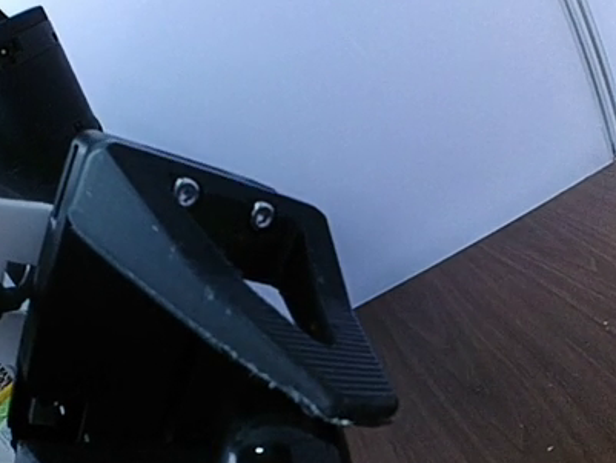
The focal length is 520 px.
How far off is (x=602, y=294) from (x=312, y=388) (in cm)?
51.0

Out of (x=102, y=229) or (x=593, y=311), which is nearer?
(x=102, y=229)

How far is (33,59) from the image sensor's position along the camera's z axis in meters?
0.162

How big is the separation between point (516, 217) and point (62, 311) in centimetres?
69.7

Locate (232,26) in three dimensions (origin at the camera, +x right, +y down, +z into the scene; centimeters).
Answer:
(-9.3, -26.5, 63.5)

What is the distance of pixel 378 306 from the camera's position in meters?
0.676

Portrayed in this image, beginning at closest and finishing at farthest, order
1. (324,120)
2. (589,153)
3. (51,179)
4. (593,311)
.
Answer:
(51,179), (593,311), (324,120), (589,153)

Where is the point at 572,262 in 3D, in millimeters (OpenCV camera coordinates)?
(306, 32, 552)

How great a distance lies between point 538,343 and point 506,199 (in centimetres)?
33.7

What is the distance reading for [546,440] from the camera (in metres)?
0.363

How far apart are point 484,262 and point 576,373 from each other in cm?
25.2

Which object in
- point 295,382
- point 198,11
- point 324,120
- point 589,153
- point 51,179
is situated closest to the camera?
point 295,382

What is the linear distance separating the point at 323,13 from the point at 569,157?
44.1 cm

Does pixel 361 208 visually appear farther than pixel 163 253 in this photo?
Yes

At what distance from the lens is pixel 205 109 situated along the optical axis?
65.7cm

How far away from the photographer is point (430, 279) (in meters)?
0.678

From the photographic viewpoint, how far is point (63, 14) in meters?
0.591

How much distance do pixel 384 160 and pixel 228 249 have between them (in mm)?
610

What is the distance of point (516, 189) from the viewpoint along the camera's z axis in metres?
0.756

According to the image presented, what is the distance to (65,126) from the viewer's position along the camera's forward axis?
17.6cm

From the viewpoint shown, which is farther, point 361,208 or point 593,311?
point 361,208

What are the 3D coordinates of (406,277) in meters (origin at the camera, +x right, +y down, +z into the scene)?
(0.146, 0.067, 0.763)

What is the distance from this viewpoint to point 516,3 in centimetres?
68.4
